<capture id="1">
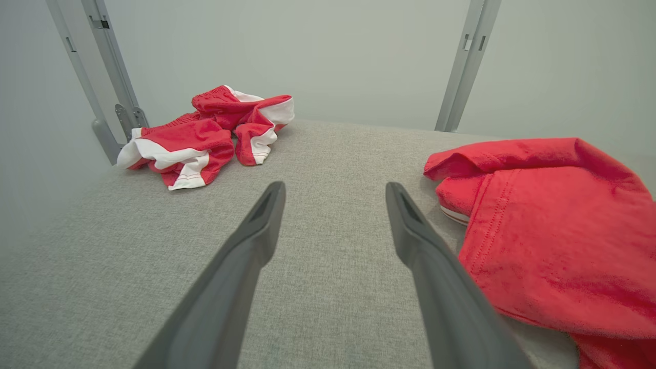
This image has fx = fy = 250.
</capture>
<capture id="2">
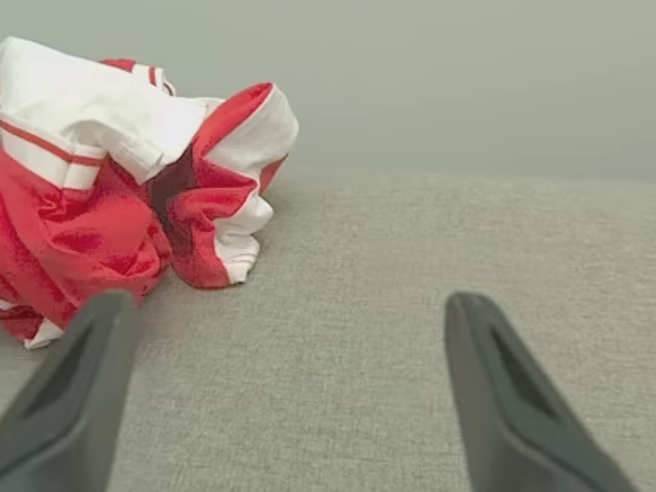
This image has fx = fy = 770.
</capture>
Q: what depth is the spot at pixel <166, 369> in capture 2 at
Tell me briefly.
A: Looks like 0.305 m.
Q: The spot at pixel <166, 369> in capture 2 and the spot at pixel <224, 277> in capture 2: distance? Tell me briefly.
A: Looks like 0.063 m.
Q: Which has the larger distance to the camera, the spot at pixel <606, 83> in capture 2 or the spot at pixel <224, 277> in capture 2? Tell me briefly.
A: Probably the spot at pixel <606, 83> in capture 2.
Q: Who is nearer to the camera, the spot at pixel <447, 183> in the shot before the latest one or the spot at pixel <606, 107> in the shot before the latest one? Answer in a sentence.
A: The spot at pixel <447, 183> in the shot before the latest one is closer.
